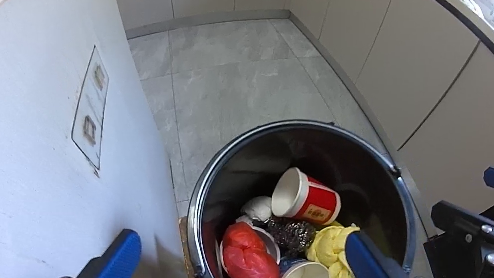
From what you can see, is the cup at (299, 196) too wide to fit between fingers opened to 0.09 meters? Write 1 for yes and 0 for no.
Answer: 0
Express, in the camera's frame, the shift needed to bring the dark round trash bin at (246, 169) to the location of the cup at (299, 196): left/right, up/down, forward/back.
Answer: right by 0.065 meters, down by 0.033 meters, back by 0.013 meters
